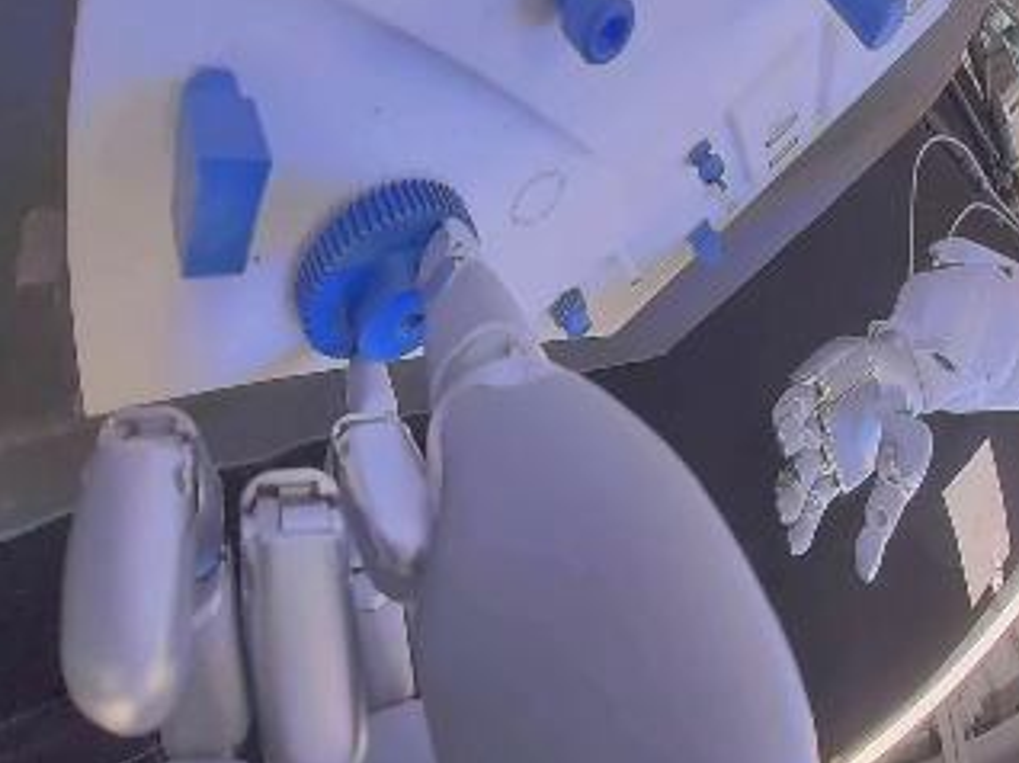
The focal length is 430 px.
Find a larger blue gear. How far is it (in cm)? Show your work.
Position in the image: (357, 283)
Endpoints: (337, 356), (415, 180)
Span in the image = √((415 - 337)² + (356 - 180)²) = 193 px
Actual span ≈ 5.2 cm
Distance from the camera = focal length × actual span / span in the image = 430 × 5.2 / 193 = 11.6 cm
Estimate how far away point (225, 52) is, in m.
0.057
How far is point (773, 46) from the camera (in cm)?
13.4
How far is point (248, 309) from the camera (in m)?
0.116
